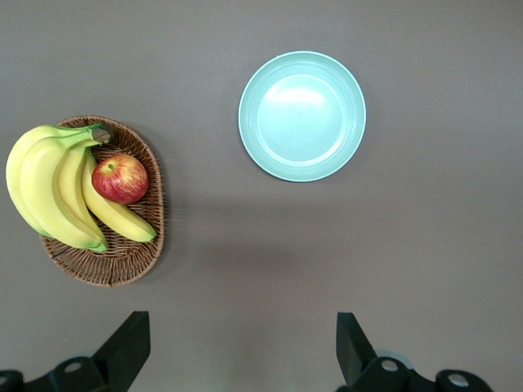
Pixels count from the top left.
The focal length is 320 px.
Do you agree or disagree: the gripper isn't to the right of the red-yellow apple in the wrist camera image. Disagree
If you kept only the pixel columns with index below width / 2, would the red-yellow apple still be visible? Yes
